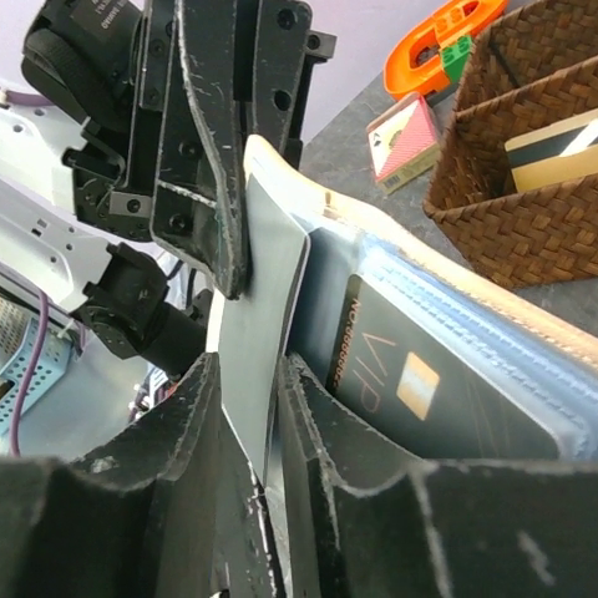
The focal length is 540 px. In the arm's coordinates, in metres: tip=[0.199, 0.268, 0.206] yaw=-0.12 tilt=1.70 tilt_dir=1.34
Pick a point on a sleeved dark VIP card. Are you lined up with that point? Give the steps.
Sleeved dark VIP card: pixel (406, 385)
Going straight down, the gripper lands at: (538, 578)
Error right in the picture ≈ 0.045 m, ignoring height (the point only appears left of the landing spot because of the viewpoint)
Error up in the picture ≈ -0.037 m, ignoring height (the point only appears above the landing spot because of the viewpoint)
Picture right, in the arm's axes = (cos(yaw), sin(yaw)) = (cos(-0.12), sin(-0.12)) = (0.993, -0.120)
Picture up, in the arm's axes = (-sin(yaw), cos(yaw)) = (0.120, 0.993)
Move = error right × picture right + error up × picture up = 0.045 × (0.993, -0.120) + (-0.037) × (0.120, 0.993) = (0.040, -0.042) m
New position = tip + move = (0.199, 0.268) + (0.040, -0.042) = (0.239, 0.226) m
Distance to move = √(0.040² + (-0.042)²) = 0.058 m
Lined up (within 0.02 m)? 0.058 ≥ 0.02, so no
